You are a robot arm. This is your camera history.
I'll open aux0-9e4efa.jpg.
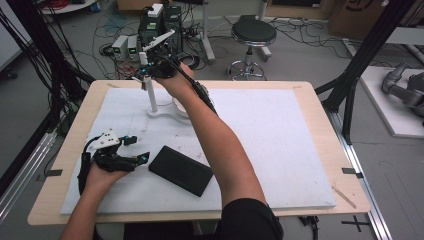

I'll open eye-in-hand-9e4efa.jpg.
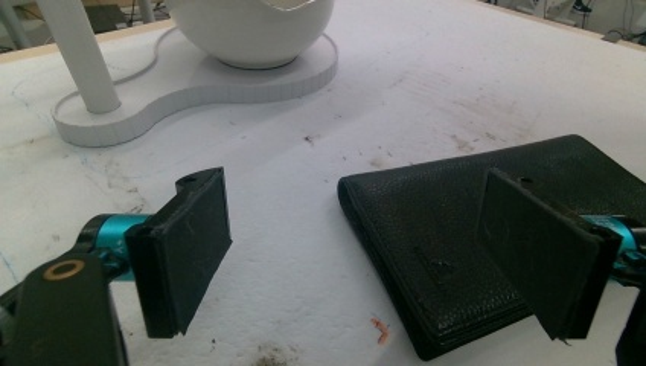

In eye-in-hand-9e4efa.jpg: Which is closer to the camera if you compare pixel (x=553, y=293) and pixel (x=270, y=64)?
It looks like pixel (x=553, y=293) is nearer.

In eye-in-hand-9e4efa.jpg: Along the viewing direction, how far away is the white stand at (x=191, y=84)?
25.0 cm from the camera.

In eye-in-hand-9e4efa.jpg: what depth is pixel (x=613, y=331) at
Roughly 14.9 cm.

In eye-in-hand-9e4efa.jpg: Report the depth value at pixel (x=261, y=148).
The depth is 22.3 cm.

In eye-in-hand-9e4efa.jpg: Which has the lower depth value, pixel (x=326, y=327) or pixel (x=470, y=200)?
The closer one is pixel (x=326, y=327).

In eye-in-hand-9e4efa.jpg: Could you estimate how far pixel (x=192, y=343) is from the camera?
12.9 cm.

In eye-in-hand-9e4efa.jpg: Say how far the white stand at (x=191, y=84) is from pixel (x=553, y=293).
Somewhere around 25.3 cm.

